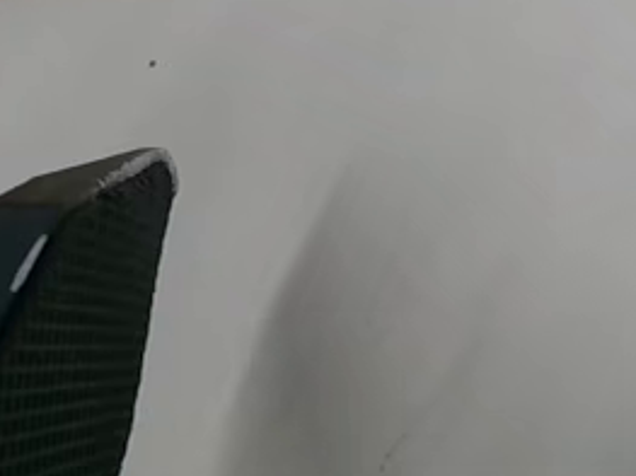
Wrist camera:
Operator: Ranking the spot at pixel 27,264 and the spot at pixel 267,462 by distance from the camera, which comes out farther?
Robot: spot at pixel 267,462
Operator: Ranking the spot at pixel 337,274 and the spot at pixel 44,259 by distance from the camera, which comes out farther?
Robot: spot at pixel 337,274
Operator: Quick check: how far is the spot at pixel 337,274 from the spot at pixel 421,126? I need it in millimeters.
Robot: 24
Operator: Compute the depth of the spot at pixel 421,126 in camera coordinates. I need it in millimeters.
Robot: 130
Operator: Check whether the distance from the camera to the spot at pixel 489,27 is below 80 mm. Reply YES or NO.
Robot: NO
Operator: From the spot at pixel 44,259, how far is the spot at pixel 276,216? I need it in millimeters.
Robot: 63
